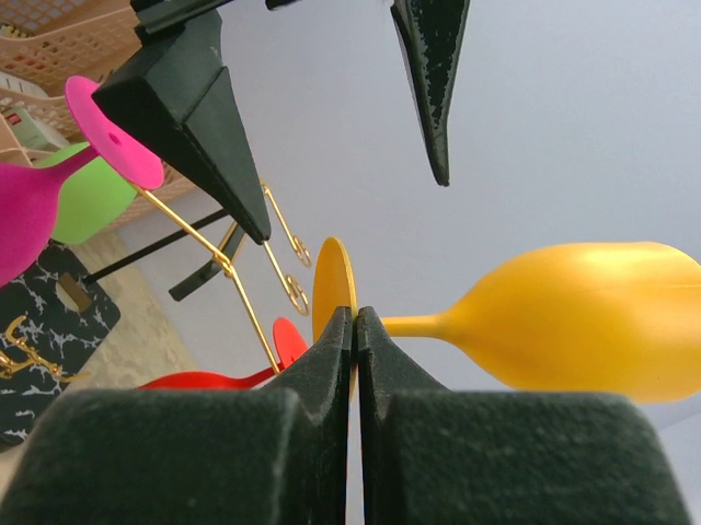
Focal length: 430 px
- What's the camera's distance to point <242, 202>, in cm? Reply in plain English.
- Point <242, 202> has a depth from the camera of 17.3 cm.
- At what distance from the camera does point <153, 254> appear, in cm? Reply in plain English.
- The distance between the lens and point <153, 254> is 76.4 cm.
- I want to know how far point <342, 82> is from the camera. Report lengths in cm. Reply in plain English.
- Looking through the camera, point <342, 82> is about 72.6 cm away.
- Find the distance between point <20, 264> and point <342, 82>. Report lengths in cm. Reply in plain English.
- Point <342, 82> lies at a distance from point <20, 264> of about 57.9 cm.
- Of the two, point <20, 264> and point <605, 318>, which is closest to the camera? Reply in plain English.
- When point <20, 264> and point <605, 318> are compared by distance to the camera, the closer is point <605, 318>.
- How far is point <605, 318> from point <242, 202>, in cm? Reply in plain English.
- Point <605, 318> and point <242, 202> are 15.5 cm apart.
